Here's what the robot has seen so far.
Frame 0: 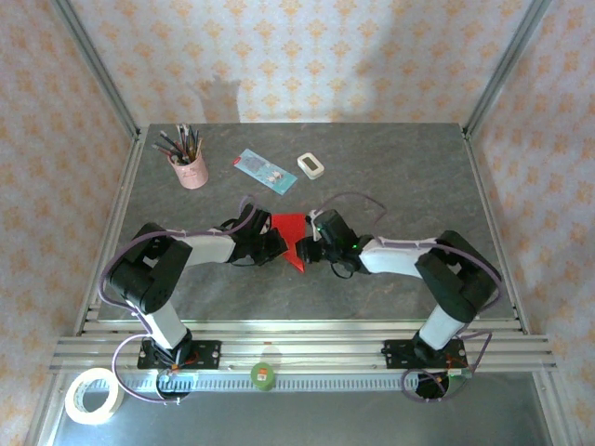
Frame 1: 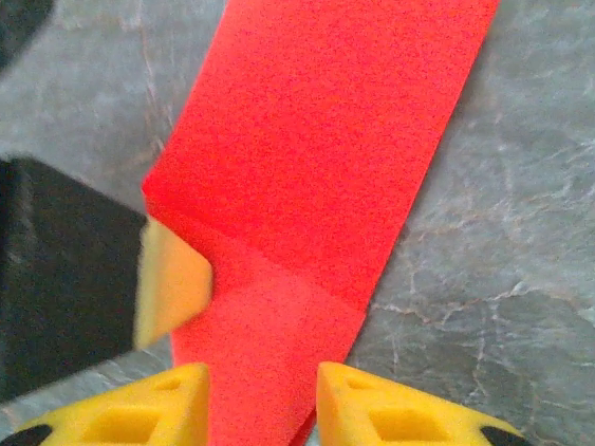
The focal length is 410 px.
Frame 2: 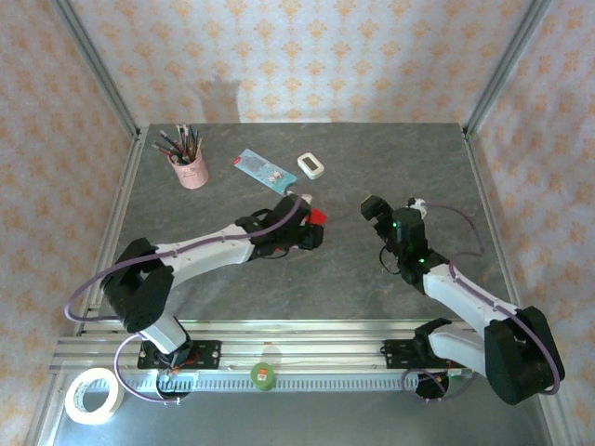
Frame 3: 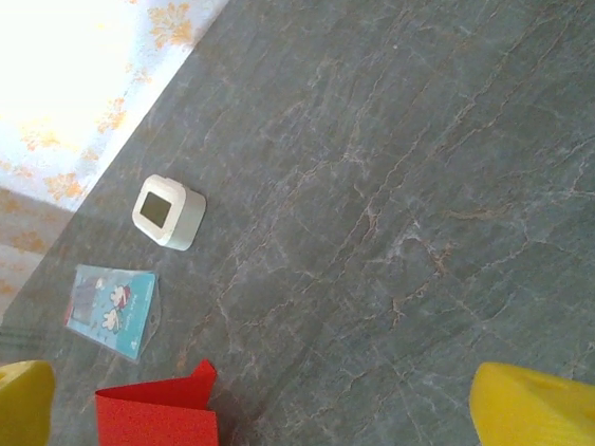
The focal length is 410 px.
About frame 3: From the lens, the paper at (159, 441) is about 9.5 in away.
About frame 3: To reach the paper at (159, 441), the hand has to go left.
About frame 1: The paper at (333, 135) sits 3.2 in from the gripper's fingertips.
